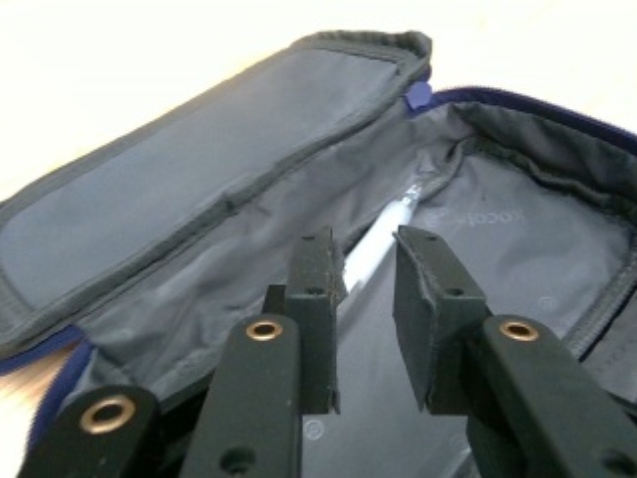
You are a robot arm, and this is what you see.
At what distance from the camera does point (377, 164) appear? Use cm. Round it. Estimated at 19 cm.
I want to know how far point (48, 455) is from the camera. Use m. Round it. 0.05 m or so.
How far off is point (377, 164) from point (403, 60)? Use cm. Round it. I get 5 cm.
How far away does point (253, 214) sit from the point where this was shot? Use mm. 157 mm, roughly.
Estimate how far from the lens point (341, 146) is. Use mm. 172 mm, roughly.
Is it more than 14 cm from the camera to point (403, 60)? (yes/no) yes
